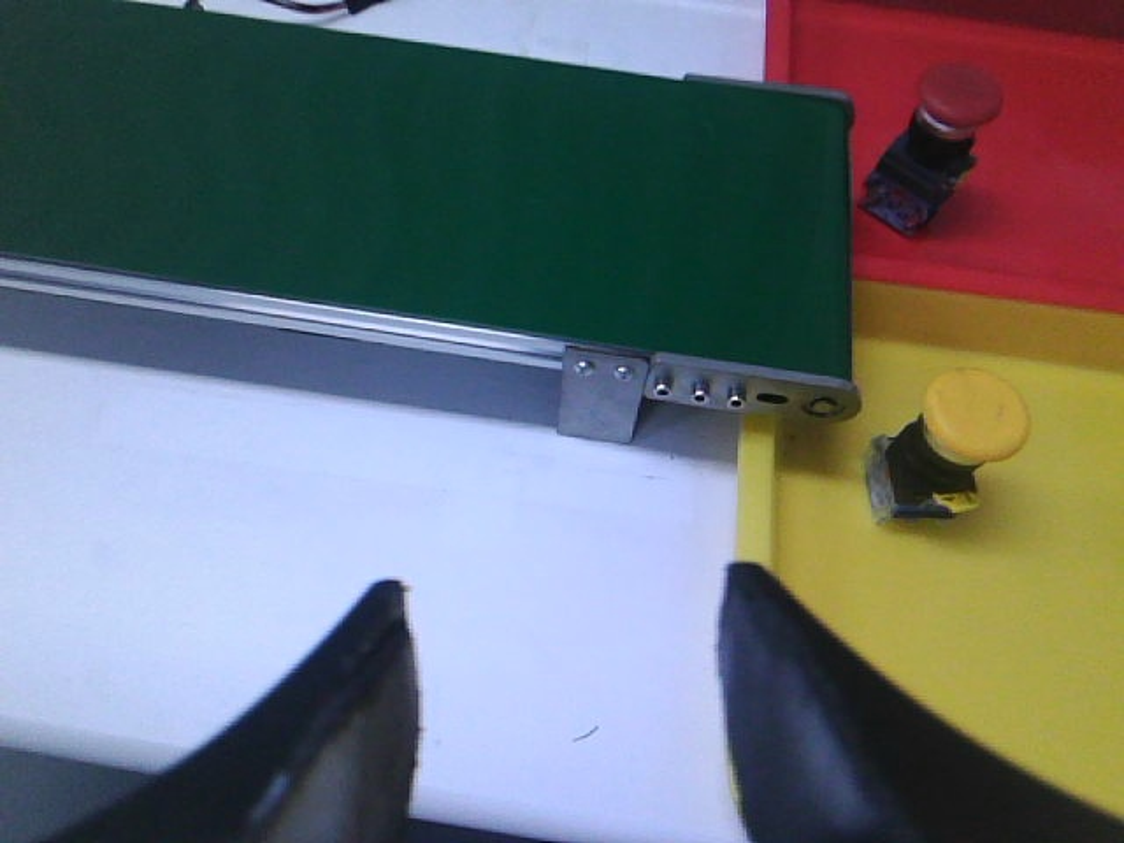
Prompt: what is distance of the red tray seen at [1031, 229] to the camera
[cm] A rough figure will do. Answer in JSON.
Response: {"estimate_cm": 45}

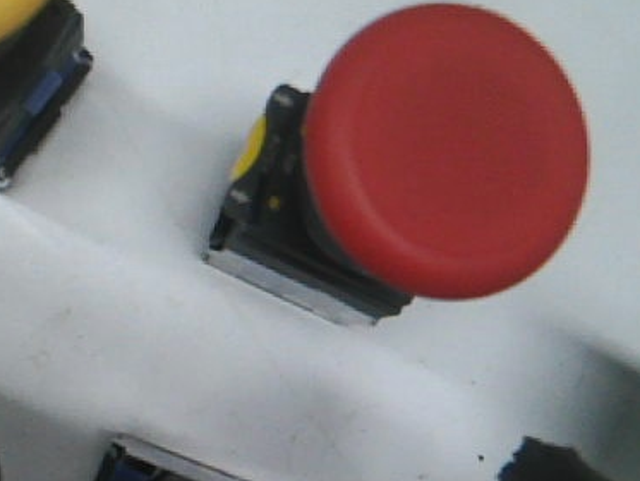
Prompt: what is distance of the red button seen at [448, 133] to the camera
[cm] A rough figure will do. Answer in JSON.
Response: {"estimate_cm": 11}

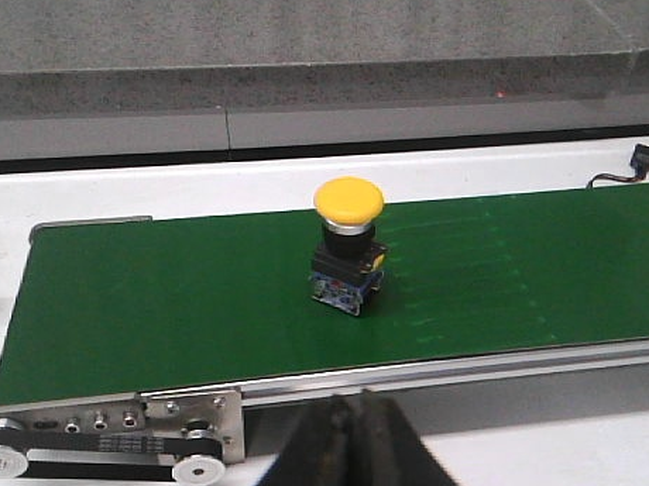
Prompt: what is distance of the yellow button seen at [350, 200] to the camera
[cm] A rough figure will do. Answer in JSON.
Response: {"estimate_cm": 37}

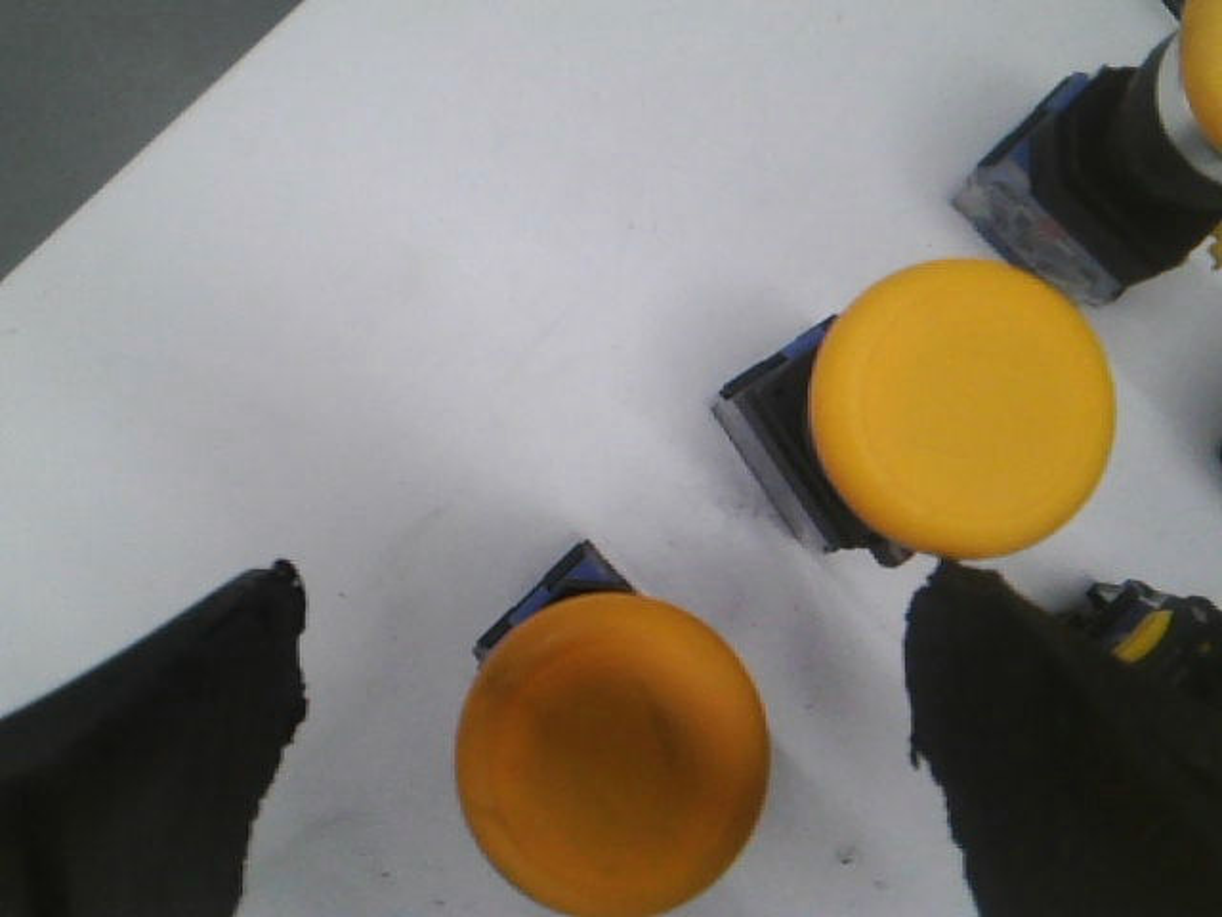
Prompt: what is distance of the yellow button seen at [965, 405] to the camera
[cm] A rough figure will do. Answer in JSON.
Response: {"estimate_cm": 12}

